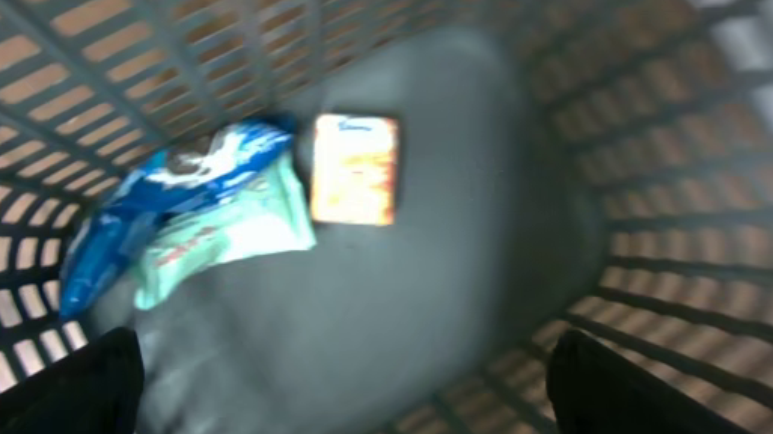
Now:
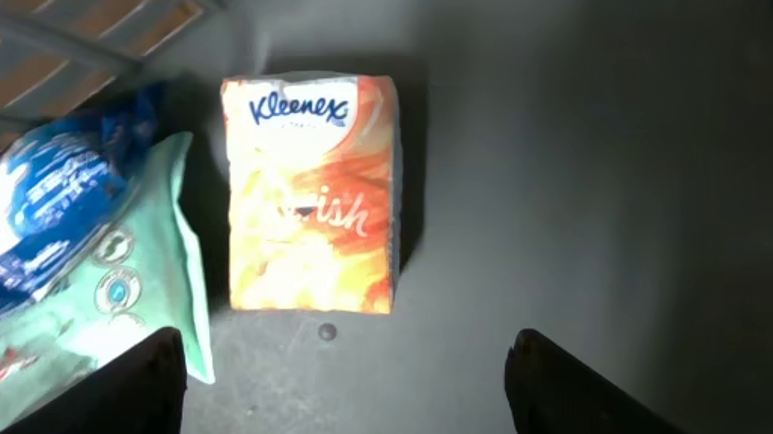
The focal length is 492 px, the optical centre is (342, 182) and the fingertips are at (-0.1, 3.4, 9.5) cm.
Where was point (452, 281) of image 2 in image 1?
[417, 217]
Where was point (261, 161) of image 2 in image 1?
[339, 149]
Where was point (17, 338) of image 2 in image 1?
[209, 222]
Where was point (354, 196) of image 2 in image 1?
[380, 168]
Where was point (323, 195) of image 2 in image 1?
[365, 166]
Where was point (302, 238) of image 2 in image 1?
[357, 184]
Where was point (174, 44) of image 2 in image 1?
[290, 97]
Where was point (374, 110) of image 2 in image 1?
[391, 133]
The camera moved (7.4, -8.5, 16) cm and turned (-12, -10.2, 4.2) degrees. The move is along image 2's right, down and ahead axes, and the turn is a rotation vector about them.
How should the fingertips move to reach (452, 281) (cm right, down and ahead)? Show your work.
Same point in image 1: (417, 217)
Lens distortion: small
With the camera's turn undone = (417, 217) rotated by (12, 10.2, -4.2) degrees = (510, 103)
Parallax in y = 103 - 281 = -178 px
Pixels from centre = 103 - 182 = -79 px
Depth = (focal length * move down - pixels from centre * move ahead) / parallax = (492 * (-8.5) - (-79) * 16) / (-178) = (-4182 - (-1264)) / (-178) = -2918 / (-178) = 16.4 cm
Right of the camera = (x - centre x) * depth / focal length = (452 - 342) * 16.4 / 492 = 3.7 cm
Down from the camera = (y - centre y) * depth / focal length = (281 - 182) * 16.4 / 492 = 3.3 cm
From the fingertips = (right, down, depth) - fingertips = (3.7, 3.3, 16.4) - (-0.1, 3.4, 9.5) = (3.8, -0.1, 6.9) cm
Between the fingers? no
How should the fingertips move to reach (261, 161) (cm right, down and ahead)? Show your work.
Same point in image 1: (339, 149)
Lens distortion: small
With the camera's turn undone = (339, 149) rotated by (12, 10.2, -4.2) degrees = (423, 38)
Parallax in x = 423 - 261 = 162 px
Pixels from centre = 423 - 342 = 81 px
Depth = (focal length * move right - pixels from centre * move ahead) / parallax = (492 * 7.4 - 81 * 16) / 162 = (3640.8 - 1296) / 162 = 2344.8 / 162 = 14.5 cm
Right of the camera = (x - centre x) * depth / focal length = (261 - 342) * 14.5 / 492 = -2.4 cm
Down from the camera = (y - centre y) * depth / focal length = (161 - 182) * 14.5 / 492 = -0.6 cm
From the fingertips = (right, down, depth) - fingertips = (-2.4, -0.6, 14.5) - (-0.1, 3.4, 9.5) = (-2.3, -4.0, 5.0) cm
Between the fingers? no
